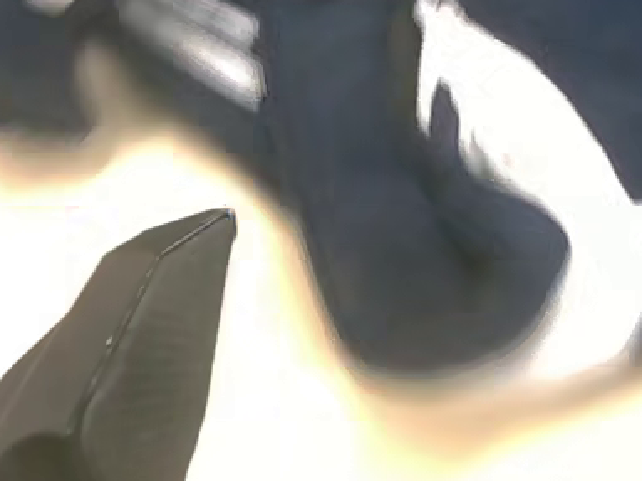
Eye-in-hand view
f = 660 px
Operator: checking depth order, the spot at pixel (533, 414) or the spot at pixel (176, 337) nearer the camera? Return JSON.
Robot: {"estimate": "spot at pixel (176, 337)"}
Operator: Between the spot at pixel (190, 49) and the spot at pixel (609, 480), what's closest to the camera? Return JSON.
Robot: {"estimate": "spot at pixel (609, 480)"}
Operator: What's the range from the camera to the spot at pixel (215, 188)? Measure in centimeters. Return JSON.
Robot: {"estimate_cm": 20.7}
Operator: The spot at pixel (215, 188) and the spot at pixel (176, 337): distance? Measure in centimeters. Return JSON.
Robot: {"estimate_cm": 13.1}
